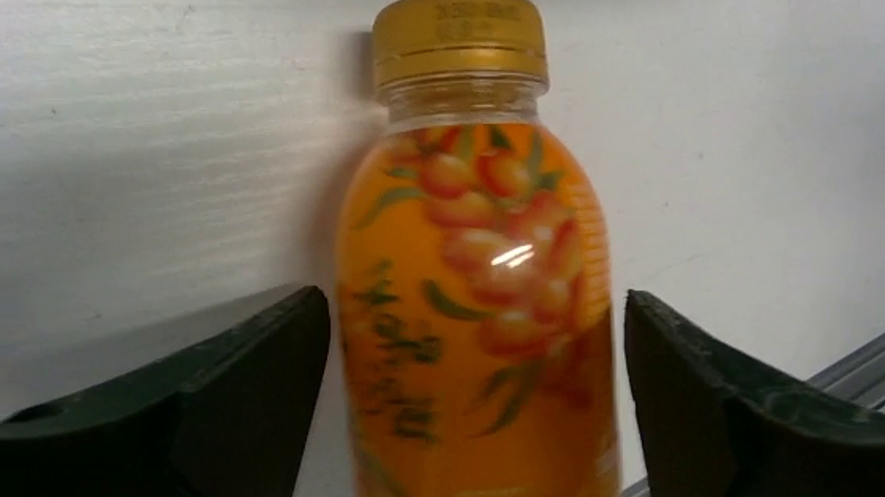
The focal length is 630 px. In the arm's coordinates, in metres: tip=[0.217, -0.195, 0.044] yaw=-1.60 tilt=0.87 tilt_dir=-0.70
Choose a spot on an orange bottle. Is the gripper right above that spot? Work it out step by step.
Orange bottle: pixel (474, 283)
Where the gripper would land: (474, 303)
Offset right in the image ≈ -0.016 m
Offset up in the image ≈ 0.015 m
Image right, in the arm's axes = (cos(yaw), sin(yaw)) = (cos(-1.60), sin(-1.60)) = (-0.029, -1.000)
Image up, in the arm's axes = (-sin(yaw), cos(yaw)) = (1.000, -0.029)
Move = offset right * image right + offset up * image up = -0.016 * (-0.029, -1.000) + 0.015 * (1.000, -0.029) = (0.015, 0.016) m
Goal = tip + move = (0.217, -0.195) + (0.015, 0.016) = (0.232, -0.179) m
Distance to move = sqrt(0.015^2 + 0.016^2) = 0.022 m
Lined up (within 0.02 m)? 0.022 >= 0.02, so no
